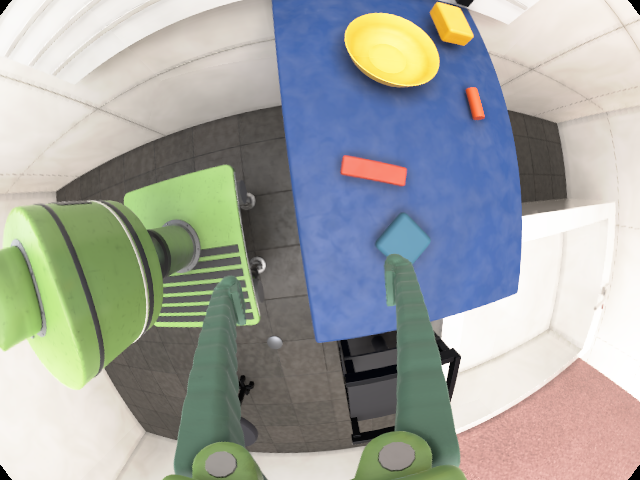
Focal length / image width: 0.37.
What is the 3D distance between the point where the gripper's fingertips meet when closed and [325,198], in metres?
0.22

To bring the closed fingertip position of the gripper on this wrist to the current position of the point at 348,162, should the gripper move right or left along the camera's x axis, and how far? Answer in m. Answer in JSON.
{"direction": "right", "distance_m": 0.056}

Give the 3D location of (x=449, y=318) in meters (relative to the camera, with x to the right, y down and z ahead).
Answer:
(0.487, 0.296, 0.761)

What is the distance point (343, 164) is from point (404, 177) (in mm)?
113

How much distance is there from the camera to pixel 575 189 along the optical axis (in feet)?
3.84

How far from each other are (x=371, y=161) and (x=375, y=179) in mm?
33

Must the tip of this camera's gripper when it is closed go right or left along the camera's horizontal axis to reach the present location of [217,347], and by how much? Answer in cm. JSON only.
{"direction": "left", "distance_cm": 4.6}

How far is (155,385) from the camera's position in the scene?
144.5 centimetres

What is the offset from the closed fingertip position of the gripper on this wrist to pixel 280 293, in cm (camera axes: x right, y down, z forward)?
(-22.2, 26.6, 110.0)

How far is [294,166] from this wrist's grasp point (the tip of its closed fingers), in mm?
253

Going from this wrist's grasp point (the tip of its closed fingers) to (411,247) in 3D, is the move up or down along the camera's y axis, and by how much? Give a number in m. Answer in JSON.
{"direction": "up", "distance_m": 0.031}

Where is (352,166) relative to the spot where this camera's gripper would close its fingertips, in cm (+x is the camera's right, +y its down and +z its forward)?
(6.3, -17.2, 16.2)

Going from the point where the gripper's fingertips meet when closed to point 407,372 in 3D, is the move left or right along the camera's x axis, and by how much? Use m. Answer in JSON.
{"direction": "right", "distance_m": 0.040}

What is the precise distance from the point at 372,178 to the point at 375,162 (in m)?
0.03

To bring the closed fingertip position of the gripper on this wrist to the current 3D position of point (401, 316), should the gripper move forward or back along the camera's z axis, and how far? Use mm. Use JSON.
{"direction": "back", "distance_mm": 111}

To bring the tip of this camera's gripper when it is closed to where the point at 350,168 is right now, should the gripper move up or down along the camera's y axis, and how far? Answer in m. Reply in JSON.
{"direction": "up", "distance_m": 0.168}

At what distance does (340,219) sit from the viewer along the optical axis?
1.388 ft

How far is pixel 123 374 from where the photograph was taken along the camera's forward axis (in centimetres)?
143.2

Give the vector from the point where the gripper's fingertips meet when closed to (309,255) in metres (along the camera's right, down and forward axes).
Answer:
(-0.013, -0.016, 0.202)

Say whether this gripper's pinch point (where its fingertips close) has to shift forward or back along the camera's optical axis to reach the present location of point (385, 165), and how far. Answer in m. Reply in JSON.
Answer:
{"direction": "forward", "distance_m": 0.163}
